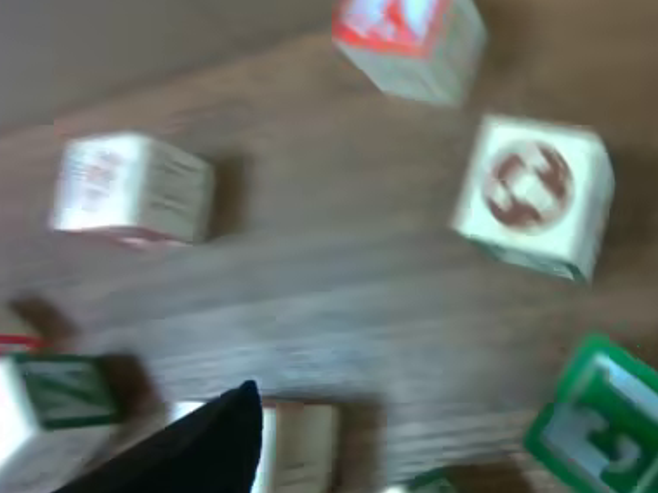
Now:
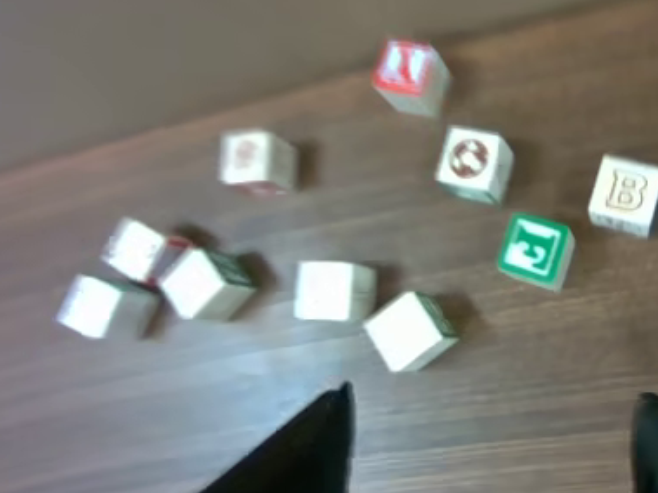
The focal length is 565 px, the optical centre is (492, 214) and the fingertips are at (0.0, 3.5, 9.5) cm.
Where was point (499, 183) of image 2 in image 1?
[589, 239]
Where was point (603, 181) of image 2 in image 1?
out of view
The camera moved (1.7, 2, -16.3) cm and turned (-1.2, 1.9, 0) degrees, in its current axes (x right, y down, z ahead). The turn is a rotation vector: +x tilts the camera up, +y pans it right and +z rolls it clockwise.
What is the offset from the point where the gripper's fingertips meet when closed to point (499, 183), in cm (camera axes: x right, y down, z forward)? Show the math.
In image 1: (589, 239)
Lens distortion: small
Without the rotation = (589, 239) rotated by (1.2, -1.9, 0) degrees = (570, 227)
Shift in x = 570 - 499 = 71 px
Pixels from centre = 570 - 492 = 78 px
Depth = (focal length * move right - pixels from centre * move ahead) / shift = (565 * 1.7 - 78 * (-16.3)) / 71 = (960.5 - (-1271.4)) / 71 = 2231.9 / 71 = 31.4 cm
Right of the camera = (x - centre x) * depth / focal length = (499 - 492) * 31.4 / 565 = 0.4 cm
Down from the camera = (y - centre y) * depth / focal length = (183 - 214) * 31.4 / 565 = -1.7 cm
Offset = (right, down, depth) - fingertips = (0.4, -1.7, 31.4) - (0.0, 3.5, 9.5) = (0.4, -5.2, 21.9) cm
Is that point where the fingertips would close? no
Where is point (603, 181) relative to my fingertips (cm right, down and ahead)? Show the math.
In image 1: out of view, so can't triangulate
Estimated depth ~ 28.2 cm
Right of the camera = (x - centre x) * depth / focal length = (603 - 492) * 28.2 / 565 = 5.5 cm
Down from the camera = (y - centre y) * depth / focal length = (181 - 214) * 28.2 / 565 = -1.6 cm
Offset = (right, down, depth) - fingertips = (5.5, -1.6, 28.2) - (0.0, 3.5, 9.5) = (5.5, -5.1, 18.7) cm
Is that point where the fingertips would close? no
